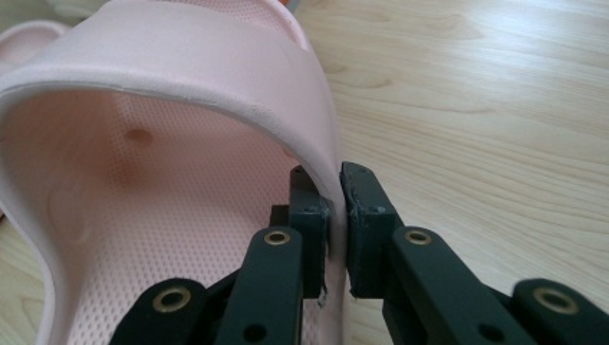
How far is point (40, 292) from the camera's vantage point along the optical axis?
0.181m

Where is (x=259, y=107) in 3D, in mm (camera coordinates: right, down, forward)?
(-10, -14, 68)

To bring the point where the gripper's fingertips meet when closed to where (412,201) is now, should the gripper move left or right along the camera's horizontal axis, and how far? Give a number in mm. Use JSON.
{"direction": "right", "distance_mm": 53}

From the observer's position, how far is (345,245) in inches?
3.33

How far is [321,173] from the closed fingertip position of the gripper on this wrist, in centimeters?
3.5

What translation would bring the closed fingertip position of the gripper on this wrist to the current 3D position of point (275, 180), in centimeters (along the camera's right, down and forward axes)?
(-2.1, -0.3, 1.5)

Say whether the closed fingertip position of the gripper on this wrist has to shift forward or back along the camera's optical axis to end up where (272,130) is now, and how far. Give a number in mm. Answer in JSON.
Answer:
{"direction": "back", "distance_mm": 42}

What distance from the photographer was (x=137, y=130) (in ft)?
0.453

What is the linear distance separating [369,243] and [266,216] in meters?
0.054

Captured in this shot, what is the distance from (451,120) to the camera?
0.644 ft

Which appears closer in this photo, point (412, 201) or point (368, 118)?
point (412, 201)

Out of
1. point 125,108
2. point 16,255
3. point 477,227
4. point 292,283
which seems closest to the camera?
point 292,283

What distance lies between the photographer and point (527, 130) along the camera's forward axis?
7.36 inches

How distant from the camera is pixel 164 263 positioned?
10.1 centimetres

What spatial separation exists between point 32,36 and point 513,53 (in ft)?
1.117

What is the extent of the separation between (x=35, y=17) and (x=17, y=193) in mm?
318

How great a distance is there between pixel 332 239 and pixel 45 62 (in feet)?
0.253

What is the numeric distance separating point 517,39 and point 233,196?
8.89 inches

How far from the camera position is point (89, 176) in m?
0.112

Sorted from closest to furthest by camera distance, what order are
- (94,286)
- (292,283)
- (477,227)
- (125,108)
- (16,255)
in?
1. (292,283)
2. (94,286)
3. (125,108)
4. (477,227)
5. (16,255)

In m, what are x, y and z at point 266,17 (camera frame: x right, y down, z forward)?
(-0.021, -0.087, 0.175)

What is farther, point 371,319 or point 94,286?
point 371,319

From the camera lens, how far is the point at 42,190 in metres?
0.091

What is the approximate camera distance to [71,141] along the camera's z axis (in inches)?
3.98

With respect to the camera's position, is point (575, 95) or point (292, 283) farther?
point (575, 95)

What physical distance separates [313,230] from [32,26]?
0.277 metres

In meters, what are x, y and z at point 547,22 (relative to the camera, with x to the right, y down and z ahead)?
(0.173, -0.106, 0.220)
